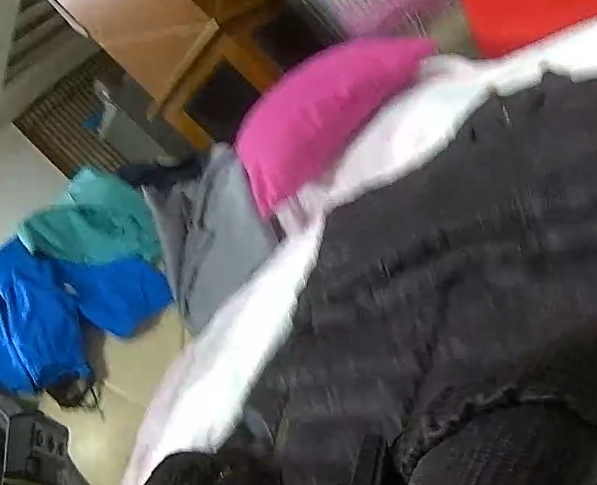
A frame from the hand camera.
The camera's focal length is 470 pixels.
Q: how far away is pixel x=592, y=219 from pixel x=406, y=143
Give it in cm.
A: 52.0 cm
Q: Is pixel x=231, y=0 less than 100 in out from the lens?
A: yep
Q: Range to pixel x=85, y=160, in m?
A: 4.417 m
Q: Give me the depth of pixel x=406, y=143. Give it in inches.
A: 28.9 in
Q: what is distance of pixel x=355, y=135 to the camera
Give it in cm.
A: 81.9 cm
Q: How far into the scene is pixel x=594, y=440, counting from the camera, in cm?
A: 7.0 cm
